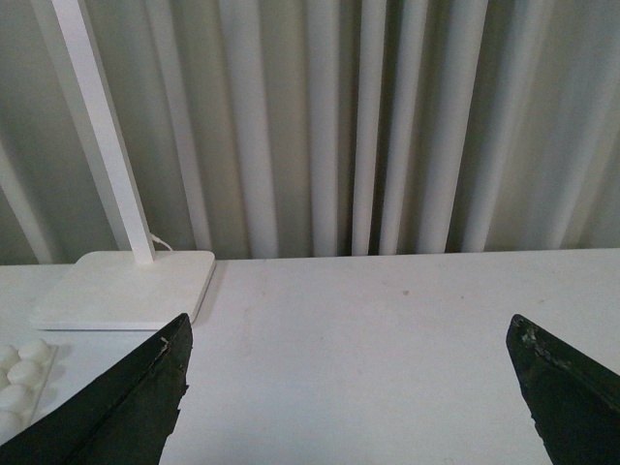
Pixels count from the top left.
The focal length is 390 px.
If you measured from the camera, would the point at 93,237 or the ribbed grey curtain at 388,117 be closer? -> the ribbed grey curtain at 388,117
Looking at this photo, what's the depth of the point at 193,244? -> about 66.3cm
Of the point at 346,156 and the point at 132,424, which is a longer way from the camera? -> the point at 346,156
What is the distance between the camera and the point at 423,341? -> about 44.5cm
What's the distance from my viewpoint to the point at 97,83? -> about 43.5cm
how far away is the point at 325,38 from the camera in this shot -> about 48.1cm
